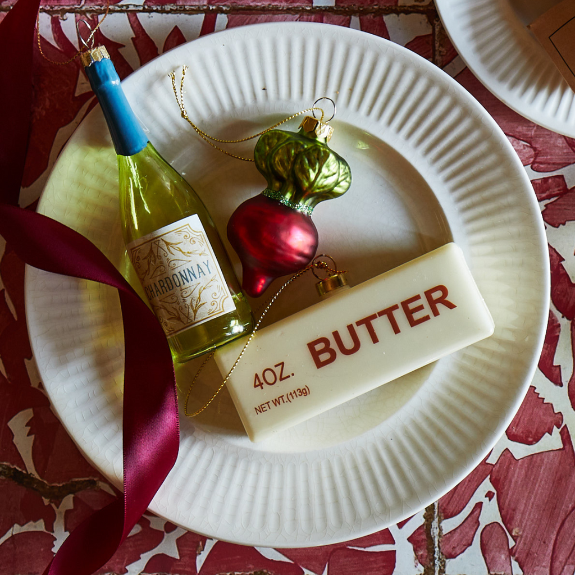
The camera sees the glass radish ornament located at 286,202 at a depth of 0.266 meters.
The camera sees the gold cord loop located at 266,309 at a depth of 0.287 meters.
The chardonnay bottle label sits 0.261 meters from the camera.
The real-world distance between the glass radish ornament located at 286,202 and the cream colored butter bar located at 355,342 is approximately 0.061 meters.
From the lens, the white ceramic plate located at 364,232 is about 0.292 meters away.
